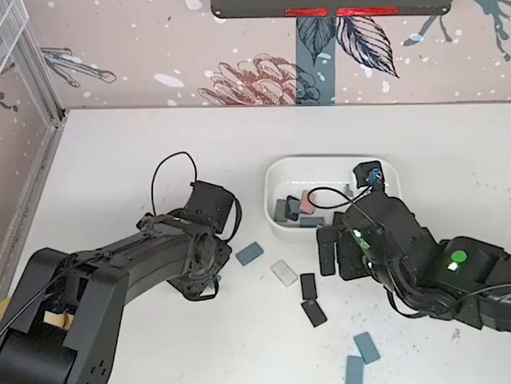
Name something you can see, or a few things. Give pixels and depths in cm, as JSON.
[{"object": "blue eraser", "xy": [367, 347], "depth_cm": 89.3}, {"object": "blue eraser", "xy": [250, 251], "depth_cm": 99.9}, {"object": "dark grey eraser", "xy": [313, 313], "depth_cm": 92.6}, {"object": "white eraser", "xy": [279, 268], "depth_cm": 98.0}]
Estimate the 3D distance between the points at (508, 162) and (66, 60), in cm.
93.9
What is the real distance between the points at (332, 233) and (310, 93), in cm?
58.4
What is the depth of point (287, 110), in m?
1.259
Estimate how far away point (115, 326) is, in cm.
50.9
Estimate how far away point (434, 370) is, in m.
0.878
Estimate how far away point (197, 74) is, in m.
1.226
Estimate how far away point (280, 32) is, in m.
1.149
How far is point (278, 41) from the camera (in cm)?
116.5
